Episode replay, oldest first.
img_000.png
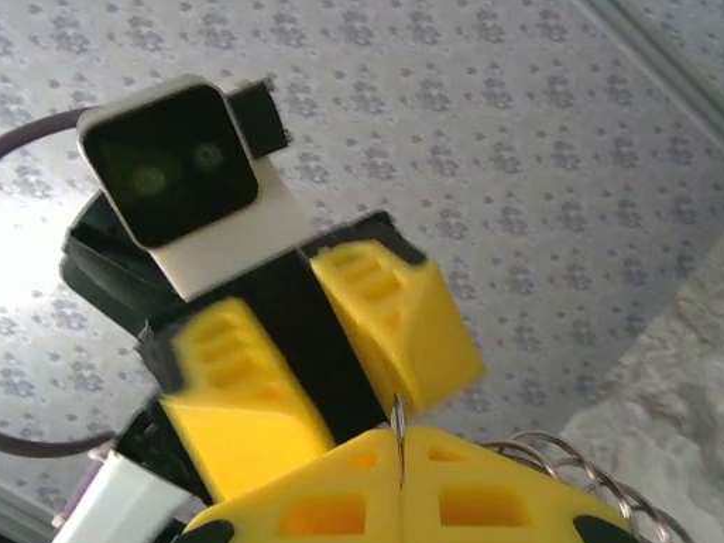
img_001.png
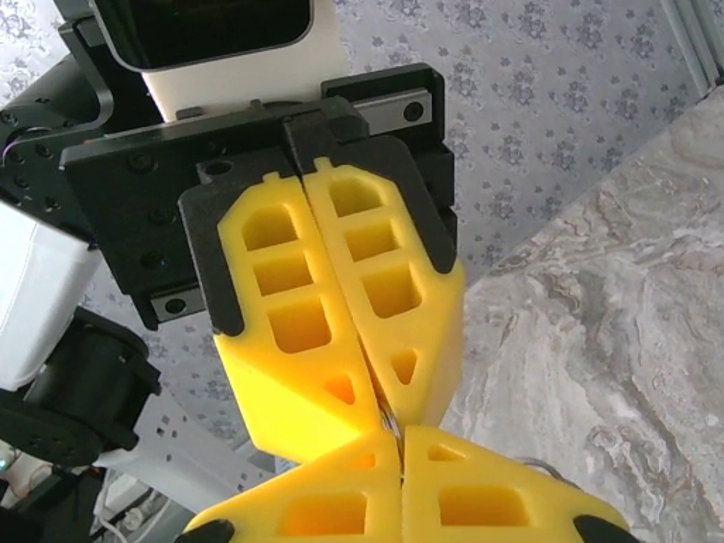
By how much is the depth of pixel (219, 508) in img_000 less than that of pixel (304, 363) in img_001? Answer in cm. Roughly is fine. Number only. 3
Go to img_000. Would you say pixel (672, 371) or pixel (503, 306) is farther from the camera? pixel (503, 306)
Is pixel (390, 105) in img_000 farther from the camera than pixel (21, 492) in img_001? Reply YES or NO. NO
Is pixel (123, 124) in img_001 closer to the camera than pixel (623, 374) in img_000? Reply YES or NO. YES
